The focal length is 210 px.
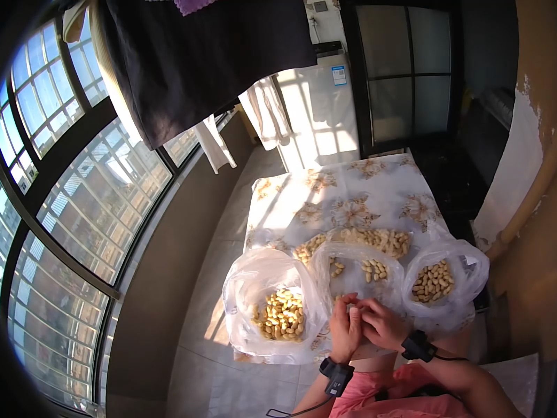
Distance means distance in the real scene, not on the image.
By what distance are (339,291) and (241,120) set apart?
1866 millimetres

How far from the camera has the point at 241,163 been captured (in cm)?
196.8

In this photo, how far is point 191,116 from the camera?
35.5 cm

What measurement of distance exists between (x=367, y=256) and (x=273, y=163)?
1589 millimetres

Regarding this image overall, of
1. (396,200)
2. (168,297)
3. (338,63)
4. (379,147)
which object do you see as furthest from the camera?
(379,147)

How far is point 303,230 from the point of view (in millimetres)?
620

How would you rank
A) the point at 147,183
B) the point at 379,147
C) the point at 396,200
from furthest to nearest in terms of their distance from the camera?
the point at 147,183
the point at 379,147
the point at 396,200

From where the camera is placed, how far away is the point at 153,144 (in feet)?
1.135

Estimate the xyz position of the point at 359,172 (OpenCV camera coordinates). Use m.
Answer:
(0.277, -0.127, 0.694)

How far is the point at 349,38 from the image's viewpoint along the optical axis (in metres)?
0.811

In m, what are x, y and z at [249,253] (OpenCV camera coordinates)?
(-0.063, 0.096, 0.454)

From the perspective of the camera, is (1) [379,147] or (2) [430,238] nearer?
(2) [430,238]

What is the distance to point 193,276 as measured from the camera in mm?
1288

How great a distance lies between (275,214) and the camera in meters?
0.694

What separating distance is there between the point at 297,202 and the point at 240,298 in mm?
372

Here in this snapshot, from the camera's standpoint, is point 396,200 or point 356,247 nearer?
point 356,247

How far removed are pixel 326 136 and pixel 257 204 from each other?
71.6 centimetres

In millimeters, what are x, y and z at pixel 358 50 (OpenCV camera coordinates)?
(390, -842, 840)

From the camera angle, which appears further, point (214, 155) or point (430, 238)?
point (214, 155)

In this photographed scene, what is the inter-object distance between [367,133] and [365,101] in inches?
8.99

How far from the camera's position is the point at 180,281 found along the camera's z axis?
3.873 ft

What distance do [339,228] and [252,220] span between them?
0.974ft

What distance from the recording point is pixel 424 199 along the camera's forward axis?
1.750 ft
